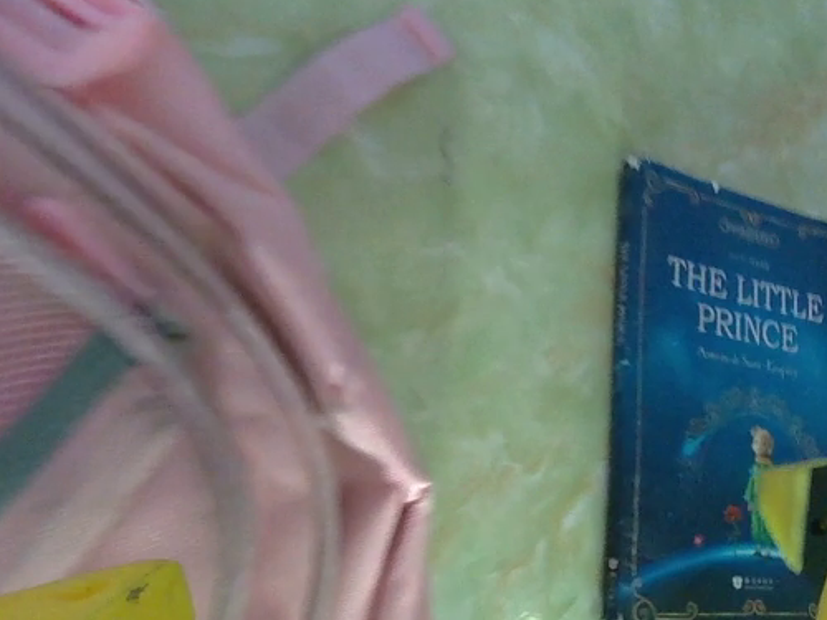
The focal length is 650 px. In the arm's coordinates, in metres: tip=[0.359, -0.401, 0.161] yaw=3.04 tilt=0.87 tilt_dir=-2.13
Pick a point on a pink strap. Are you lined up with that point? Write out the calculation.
Pink strap: pixel (348, 78)
Going straight down, the gripper lands at: (359, 537)
Offset right in the picture: about -0.001 m
Offset up in the picture: about 0.168 m
Picture right, in the arm's axes = (cos(yaw), sin(yaw)) = (cos(3.04), sin(3.04)) = (-0.995, 0.101)
Picture up, in the arm's axes = (-sin(yaw), cos(yaw)) = (-0.101, -0.995)
Move = offset right * picture right + offset up * picture up = -0.001 * (-0.995, 0.101) + 0.168 * (-0.101, -0.995) = (-0.016, -0.167) m
Target = tip + move = (0.359, -0.401) + (-0.016, -0.167) = (0.343, -0.568) m
Distance to move = sqrt((-0.016)^2 + (-0.167)^2) = 0.168 m
Lined up (within 0.02 m)? 0.168 >= 0.02, so no
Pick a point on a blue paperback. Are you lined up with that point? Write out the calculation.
Blue paperback: pixel (733, 303)
Going straight down, the gripper lands at: (359, 537)
Offset right in the picture: about 0.190 m
Offset up in the picture: about 0.107 m
Picture right, in the arm's axes = (cos(yaw), sin(yaw)) = (cos(3.04), sin(3.04)) = (-0.995, 0.101)
Picture up, in the arm's axes = (-sin(yaw), cos(yaw)) = (-0.101, -0.995)
Move = offset right * picture right + offset up * picture up = 0.190 * (-0.995, 0.101) + 0.107 * (-0.101, -0.995) = (-0.200, -0.087) m
Target = tip + move = (0.359, -0.401) + (-0.200, -0.087) = (0.159, -0.488) m
Distance to move = sqrt((-0.200)^2 + (-0.087)^2) = 0.218 m
Lined up (within 0.02 m)? 0.218 >= 0.02, so no
